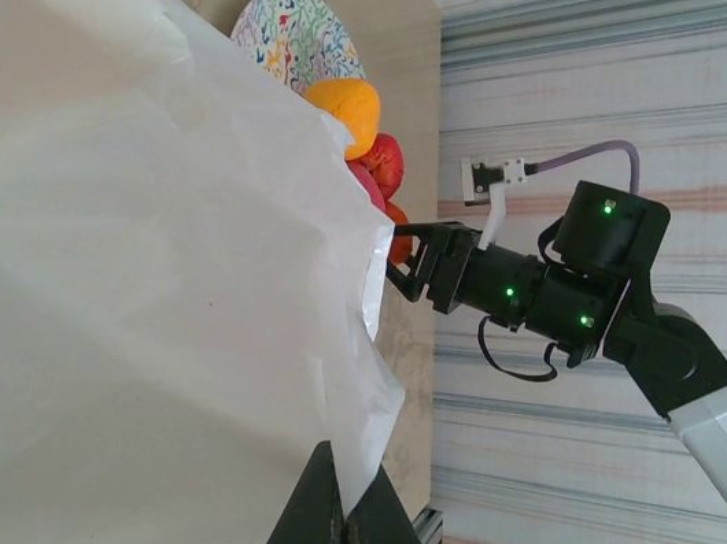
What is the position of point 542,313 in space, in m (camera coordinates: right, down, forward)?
(0.138, 0.032, 0.420)

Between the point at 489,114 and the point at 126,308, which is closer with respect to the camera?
the point at 126,308

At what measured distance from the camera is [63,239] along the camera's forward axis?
0.746ft

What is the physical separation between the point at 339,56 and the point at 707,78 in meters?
0.503

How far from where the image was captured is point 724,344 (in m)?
0.682

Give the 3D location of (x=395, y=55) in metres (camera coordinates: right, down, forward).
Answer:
(0.036, -0.246, 0.612)

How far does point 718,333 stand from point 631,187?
213mm

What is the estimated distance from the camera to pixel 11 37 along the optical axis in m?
0.202

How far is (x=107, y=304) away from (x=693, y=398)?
38.5 centimetres

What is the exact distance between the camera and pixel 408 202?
2.158 ft

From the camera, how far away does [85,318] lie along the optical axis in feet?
0.773

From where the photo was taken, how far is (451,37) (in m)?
0.804

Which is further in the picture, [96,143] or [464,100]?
[464,100]

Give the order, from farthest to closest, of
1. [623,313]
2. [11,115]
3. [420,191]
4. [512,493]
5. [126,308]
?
[512,493] > [420,191] > [623,313] > [126,308] > [11,115]

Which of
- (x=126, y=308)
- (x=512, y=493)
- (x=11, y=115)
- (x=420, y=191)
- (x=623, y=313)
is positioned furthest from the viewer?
(x=512, y=493)

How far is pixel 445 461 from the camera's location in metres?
0.827

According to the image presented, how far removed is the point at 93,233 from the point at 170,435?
0.342 ft

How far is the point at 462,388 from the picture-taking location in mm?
817

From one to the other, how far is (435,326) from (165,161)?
0.578 m

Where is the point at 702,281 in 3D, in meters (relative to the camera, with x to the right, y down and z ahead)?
(0.429, 0.012, 0.692)

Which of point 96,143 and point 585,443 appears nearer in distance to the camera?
point 96,143

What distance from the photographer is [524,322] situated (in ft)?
1.426

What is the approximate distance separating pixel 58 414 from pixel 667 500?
0.754m
